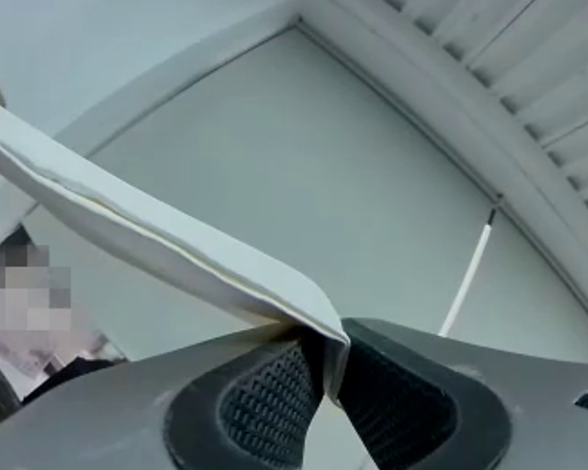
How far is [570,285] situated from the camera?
1433 millimetres

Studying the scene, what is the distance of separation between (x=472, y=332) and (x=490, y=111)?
3.963ft

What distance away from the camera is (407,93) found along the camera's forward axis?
134.8cm

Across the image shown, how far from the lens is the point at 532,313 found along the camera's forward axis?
1.32 metres

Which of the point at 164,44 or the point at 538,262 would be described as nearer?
the point at 164,44

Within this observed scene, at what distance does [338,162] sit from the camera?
1.25m

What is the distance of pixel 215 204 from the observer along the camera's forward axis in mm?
1096

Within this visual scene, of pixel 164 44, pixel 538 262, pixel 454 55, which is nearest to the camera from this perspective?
pixel 164 44

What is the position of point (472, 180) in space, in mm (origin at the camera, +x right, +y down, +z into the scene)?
(1064, -295, 1410)

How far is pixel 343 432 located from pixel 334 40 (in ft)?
6.52

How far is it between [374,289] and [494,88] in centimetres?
133.8

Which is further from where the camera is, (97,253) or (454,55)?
(454,55)

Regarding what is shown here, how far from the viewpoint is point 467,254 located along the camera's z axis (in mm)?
1296

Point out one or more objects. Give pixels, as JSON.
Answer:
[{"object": "cushion", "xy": [127, 211]}]

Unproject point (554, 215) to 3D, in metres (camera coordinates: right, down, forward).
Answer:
(1.605, -0.054, 1.280)

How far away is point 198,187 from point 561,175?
82.21 inches

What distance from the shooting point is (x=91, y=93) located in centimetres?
85.8

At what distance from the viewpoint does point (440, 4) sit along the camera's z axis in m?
1.02
